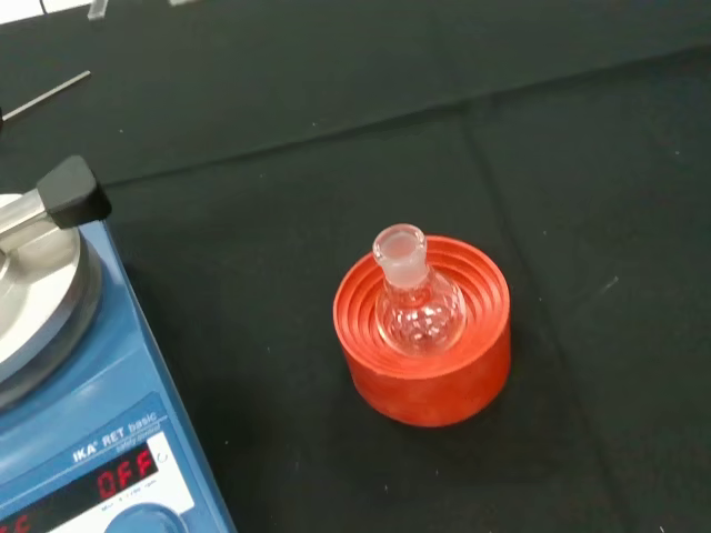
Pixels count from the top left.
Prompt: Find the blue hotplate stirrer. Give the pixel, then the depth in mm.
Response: (79,455), 332 millimeters

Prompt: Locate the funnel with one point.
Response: I can't tell, because I don't see any funnel.

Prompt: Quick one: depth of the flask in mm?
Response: Looks like 348 millimeters.

